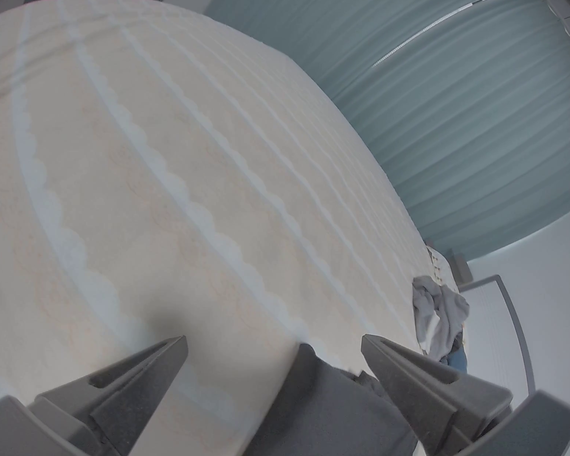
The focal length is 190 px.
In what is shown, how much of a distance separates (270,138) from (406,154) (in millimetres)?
1390

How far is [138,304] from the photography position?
0.253 ft

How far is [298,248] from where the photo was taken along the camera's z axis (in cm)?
18.3

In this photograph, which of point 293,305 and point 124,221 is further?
point 293,305

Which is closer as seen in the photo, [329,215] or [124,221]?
[124,221]

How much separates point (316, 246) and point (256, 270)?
0.285 feet

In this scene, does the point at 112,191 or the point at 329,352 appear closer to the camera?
the point at 112,191

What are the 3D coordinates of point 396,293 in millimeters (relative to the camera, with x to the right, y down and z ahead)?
(221, 123, 333)

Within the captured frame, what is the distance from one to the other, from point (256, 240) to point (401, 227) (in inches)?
26.27

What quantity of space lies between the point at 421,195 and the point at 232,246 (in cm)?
160.3

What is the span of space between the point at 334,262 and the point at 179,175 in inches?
7.07

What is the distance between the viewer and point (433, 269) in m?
0.97

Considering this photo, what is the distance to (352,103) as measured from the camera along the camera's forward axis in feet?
4.01

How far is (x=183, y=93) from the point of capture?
0.17 meters

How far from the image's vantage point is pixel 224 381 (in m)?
0.09

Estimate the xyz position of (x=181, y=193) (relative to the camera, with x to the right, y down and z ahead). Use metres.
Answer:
(-0.073, -0.026, 0.124)

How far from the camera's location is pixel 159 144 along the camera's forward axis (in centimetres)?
12.7

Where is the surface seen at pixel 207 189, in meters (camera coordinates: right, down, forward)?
(-0.060, -0.030, 0.141)

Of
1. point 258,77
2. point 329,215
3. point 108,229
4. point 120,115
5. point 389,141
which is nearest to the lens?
point 108,229

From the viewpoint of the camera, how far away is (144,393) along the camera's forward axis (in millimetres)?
42

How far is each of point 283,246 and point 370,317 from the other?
6.37 inches

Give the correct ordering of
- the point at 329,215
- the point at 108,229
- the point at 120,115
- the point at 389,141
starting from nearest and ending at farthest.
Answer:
the point at 108,229 < the point at 120,115 < the point at 329,215 < the point at 389,141

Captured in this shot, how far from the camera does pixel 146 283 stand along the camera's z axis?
0.279 feet
